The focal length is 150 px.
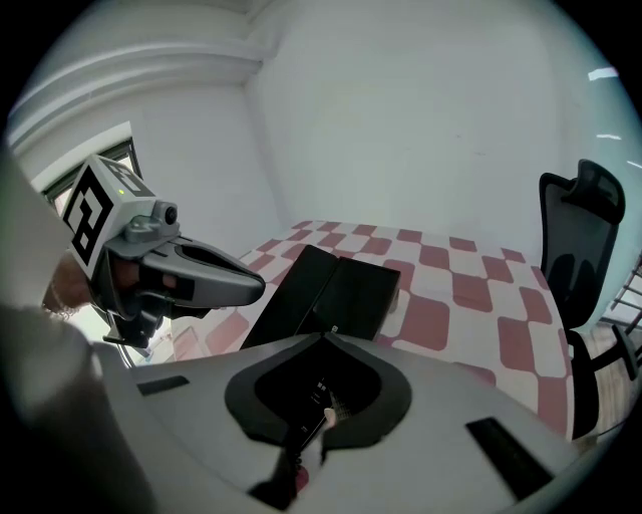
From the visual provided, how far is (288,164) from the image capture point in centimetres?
117.1

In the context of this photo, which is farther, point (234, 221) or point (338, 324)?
point (234, 221)

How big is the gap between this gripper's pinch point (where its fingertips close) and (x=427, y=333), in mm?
167

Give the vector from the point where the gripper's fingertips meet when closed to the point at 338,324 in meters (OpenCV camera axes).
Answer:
(0.021, 0.009, 0.026)

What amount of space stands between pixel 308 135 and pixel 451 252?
116.0cm

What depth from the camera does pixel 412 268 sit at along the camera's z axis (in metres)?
0.28

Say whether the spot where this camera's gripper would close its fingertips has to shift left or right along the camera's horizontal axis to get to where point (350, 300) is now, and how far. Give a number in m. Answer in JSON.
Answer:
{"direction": "right", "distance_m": 0.033}

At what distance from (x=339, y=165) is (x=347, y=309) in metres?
1.07

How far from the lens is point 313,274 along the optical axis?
0.17m

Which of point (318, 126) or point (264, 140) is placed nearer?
point (318, 126)

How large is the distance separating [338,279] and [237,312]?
235 mm

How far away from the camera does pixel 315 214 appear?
4.317ft

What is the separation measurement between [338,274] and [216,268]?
4.62 inches

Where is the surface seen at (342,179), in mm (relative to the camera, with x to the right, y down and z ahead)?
(136, -554, 999)

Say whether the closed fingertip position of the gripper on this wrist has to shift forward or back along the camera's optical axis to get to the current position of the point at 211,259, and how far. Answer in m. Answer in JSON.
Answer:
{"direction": "forward", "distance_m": 0.036}

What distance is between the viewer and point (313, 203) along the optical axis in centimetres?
126.2

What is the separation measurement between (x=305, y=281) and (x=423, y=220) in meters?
0.97

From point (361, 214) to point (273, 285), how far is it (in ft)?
3.03

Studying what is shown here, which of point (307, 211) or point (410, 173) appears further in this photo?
point (307, 211)

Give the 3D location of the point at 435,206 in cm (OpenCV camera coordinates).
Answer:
(66.3, -30.2, 75.0)

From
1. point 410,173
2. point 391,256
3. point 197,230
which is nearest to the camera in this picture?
point 391,256

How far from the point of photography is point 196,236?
102.8 cm

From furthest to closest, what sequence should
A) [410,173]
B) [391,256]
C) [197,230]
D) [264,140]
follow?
[264,140] → [197,230] → [410,173] → [391,256]

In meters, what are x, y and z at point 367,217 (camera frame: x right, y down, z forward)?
(0.321, -0.290, 1.054)

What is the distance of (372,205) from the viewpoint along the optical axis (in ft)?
3.23

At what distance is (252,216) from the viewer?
1.40 m

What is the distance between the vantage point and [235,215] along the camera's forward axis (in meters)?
1.26
